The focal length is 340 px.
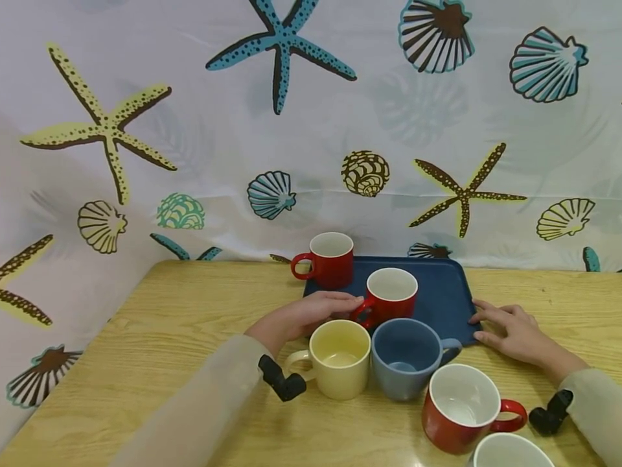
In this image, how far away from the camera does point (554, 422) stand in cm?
39.2

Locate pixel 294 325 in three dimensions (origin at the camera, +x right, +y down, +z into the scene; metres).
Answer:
(-0.020, 0.134, 0.461)

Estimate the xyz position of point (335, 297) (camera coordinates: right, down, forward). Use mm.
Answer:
(38, 107, 514)

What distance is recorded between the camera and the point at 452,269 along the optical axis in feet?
2.15

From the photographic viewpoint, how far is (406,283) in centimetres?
52.0

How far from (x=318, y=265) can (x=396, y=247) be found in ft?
0.56

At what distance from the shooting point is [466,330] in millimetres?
544

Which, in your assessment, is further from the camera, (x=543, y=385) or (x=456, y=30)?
(x=543, y=385)

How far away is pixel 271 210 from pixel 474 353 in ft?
1.44

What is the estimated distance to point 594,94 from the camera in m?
0.42

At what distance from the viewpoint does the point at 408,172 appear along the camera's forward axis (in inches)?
21.89

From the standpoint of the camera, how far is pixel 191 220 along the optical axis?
0.66 metres

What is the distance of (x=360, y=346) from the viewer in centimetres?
48.5

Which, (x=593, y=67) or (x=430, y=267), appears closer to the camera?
(x=593, y=67)

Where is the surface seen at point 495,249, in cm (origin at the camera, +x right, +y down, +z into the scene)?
(37.0, 3.7, 65.0)

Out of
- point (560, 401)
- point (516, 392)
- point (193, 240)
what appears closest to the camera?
point (560, 401)

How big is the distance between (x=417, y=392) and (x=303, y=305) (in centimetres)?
19.6

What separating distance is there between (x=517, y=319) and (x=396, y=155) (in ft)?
1.11

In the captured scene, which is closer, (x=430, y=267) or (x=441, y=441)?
(x=441, y=441)

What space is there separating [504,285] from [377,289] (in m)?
0.29

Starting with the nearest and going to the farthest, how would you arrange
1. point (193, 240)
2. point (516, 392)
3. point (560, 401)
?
point (560, 401), point (516, 392), point (193, 240)

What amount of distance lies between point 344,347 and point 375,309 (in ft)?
0.29

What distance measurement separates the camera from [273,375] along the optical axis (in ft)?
1.30
